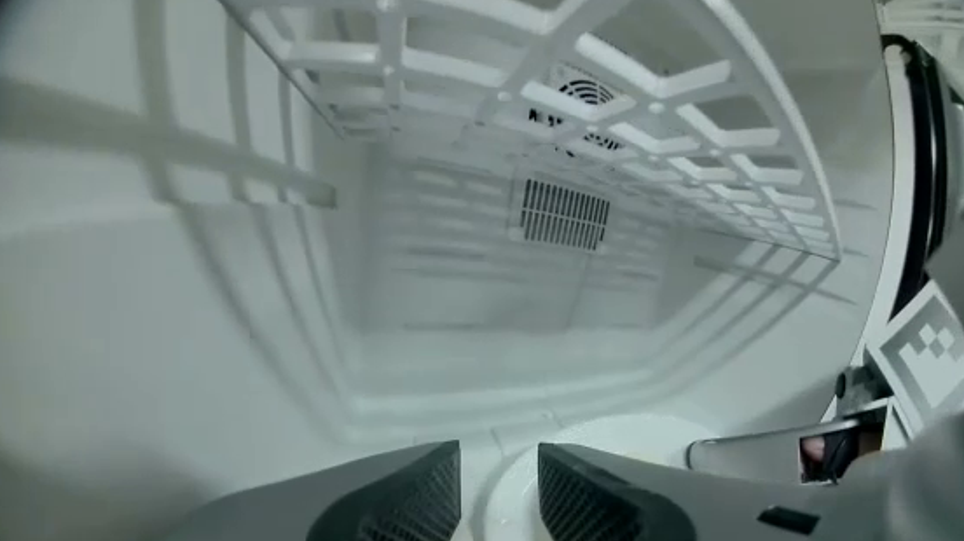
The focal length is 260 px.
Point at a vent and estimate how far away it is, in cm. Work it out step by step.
Pixel: (557, 212)
Opposite edges: (559, 244), (569, 187)
Size in pixels = sqrt((569 - 559)^2 + (244 - 187)^2) = 58 px
Real size ≈ 4.9 cm
Distance = focal length * real size / size in pixels = 260 * 4.9 / 58 = 22.0 cm
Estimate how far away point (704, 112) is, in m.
0.207
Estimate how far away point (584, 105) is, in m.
0.070
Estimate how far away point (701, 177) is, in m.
0.099
